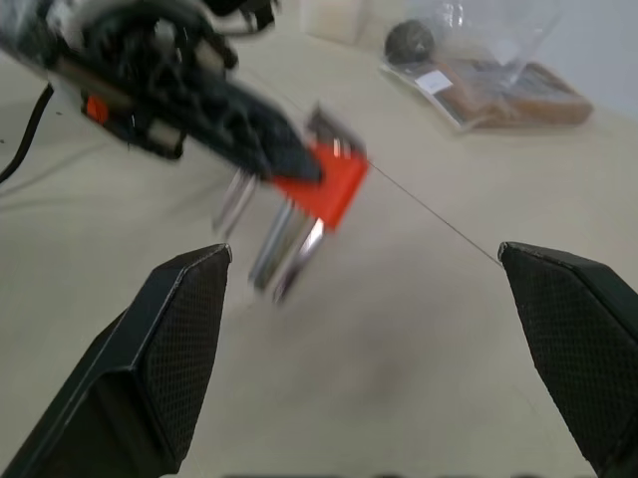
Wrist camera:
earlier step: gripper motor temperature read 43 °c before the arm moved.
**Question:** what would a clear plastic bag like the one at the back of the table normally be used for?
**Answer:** it's normally used for holding things and keeping them together or clean.

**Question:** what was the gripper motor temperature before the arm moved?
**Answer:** the gripper motor temperature was 43 °c.

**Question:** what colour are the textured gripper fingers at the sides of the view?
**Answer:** black

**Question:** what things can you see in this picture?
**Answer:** a robot arm, gripper fingers, clear plastic packaging, a cable and a pale tabletop

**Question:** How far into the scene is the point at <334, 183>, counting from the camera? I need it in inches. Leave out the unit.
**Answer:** 5.8

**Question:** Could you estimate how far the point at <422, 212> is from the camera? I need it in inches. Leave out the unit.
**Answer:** 12.6

